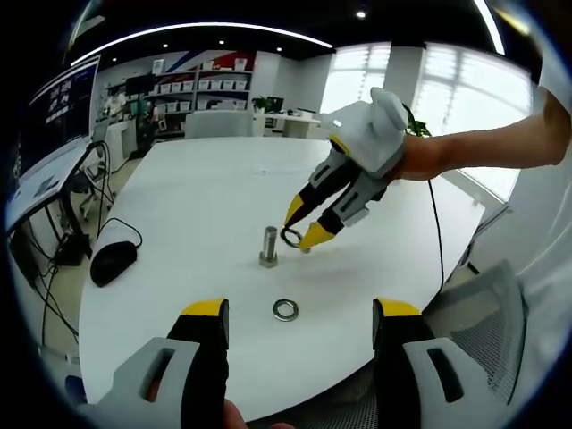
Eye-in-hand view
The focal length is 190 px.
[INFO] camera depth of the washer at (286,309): 24 centimeters
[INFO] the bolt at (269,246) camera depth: 28 centimeters
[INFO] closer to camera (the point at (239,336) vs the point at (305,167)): the point at (239,336)
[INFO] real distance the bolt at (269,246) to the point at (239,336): 14 centimeters
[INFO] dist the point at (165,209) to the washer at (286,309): 35 centimeters
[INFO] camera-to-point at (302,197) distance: 25 centimeters
